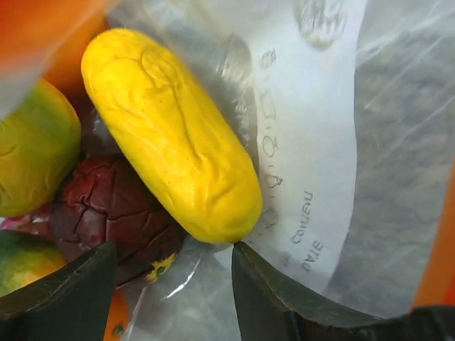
Someone directly behind the camera, looking where it looks, wants to face the fruit near (12, 173). Should they turn right or left? Answer: left
If I tell you to grab whichever is farther right in the image, which do you take, the fruit near (12, 173) or the mango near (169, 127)? Answer: the mango
